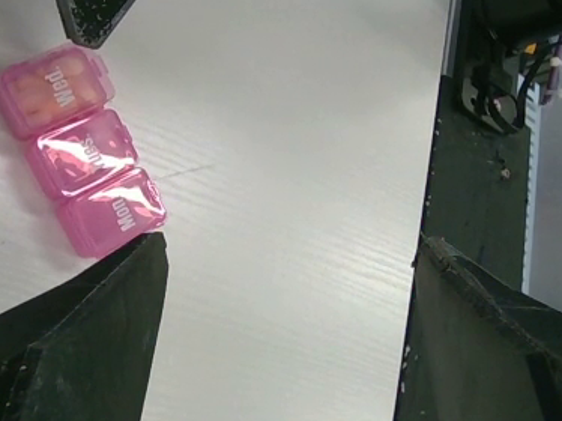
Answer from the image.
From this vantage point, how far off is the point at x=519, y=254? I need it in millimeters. 462 millimeters
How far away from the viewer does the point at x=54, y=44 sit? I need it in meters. 0.264 meters
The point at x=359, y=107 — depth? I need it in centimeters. 38.1 centimeters
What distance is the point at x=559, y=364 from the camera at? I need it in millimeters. 74 millimeters
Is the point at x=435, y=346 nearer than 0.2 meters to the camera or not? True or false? true
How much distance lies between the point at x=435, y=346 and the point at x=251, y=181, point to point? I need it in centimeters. 20.3 centimeters
